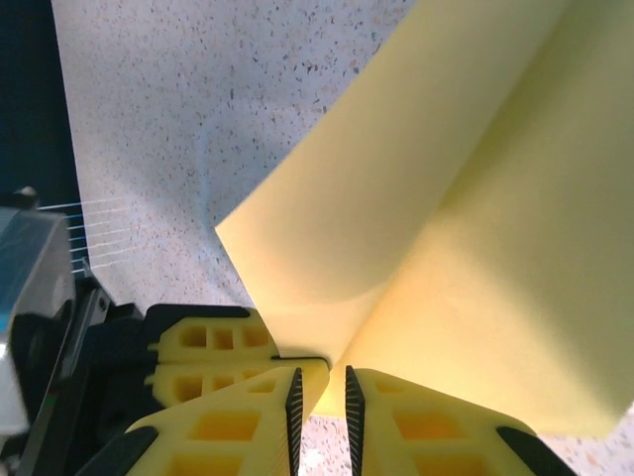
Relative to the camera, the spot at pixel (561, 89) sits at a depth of 9.0cm.
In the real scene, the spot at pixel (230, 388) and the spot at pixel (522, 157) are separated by 9.1cm, point to point.
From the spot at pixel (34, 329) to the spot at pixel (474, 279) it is 11.9cm.
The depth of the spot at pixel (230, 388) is 7.8cm.
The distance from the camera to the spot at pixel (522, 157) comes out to 10.1cm.
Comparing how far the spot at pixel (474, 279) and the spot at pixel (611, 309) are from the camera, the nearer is the spot at pixel (611, 309).
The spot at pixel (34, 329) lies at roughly 9.2cm from the camera.
